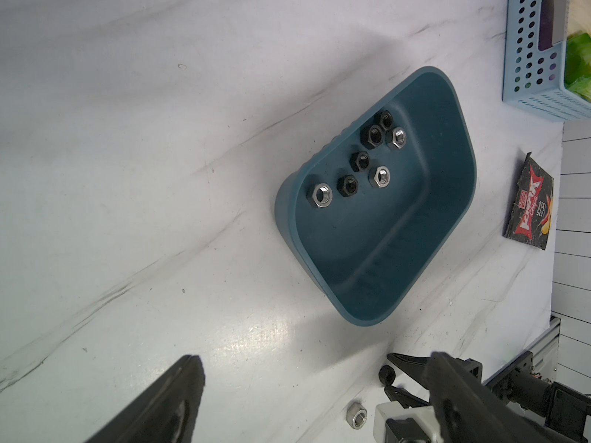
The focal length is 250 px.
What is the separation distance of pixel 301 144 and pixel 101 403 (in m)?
0.26

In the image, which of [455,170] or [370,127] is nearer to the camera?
[370,127]

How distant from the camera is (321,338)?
0.29 meters

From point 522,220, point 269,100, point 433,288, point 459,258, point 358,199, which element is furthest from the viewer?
point 522,220

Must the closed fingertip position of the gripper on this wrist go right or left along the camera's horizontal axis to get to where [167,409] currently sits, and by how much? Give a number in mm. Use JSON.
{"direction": "left", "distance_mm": 43}

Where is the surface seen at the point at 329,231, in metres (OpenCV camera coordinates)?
(0.040, 0.011, 0.278)

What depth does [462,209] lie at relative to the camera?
0.29 meters

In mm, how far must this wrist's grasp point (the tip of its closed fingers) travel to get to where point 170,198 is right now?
169

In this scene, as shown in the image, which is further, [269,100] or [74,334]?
[269,100]

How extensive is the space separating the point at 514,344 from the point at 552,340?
0.23 metres

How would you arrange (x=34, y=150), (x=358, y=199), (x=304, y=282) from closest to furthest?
(x=34, y=150) → (x=304, y=282) → (x=358, y=199)

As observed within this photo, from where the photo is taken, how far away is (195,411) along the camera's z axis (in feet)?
0.31

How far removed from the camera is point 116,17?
0.18 metres

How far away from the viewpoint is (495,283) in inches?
18.13

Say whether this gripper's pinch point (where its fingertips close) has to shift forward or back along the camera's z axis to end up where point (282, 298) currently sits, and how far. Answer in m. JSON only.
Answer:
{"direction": "forward", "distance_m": 0.165}

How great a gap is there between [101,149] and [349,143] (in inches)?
8.82

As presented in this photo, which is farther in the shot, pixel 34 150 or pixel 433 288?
pixel 433 288

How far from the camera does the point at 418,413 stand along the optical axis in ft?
0.81

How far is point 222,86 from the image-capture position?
0.22 meters

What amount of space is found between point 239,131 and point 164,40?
8.0 cm

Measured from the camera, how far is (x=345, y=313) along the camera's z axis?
21.6 cm

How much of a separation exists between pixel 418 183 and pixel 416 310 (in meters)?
0.17

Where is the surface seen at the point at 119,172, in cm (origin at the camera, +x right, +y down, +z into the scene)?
(-12.9, -3.4, 19.1)

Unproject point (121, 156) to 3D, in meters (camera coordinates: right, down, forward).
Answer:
(-0.127, -0.045, 0.191)

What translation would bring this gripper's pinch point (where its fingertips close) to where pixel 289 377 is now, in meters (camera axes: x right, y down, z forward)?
(-0.011, 0.108, 0.176)

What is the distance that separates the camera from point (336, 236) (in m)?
0.28

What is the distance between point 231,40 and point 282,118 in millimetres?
72
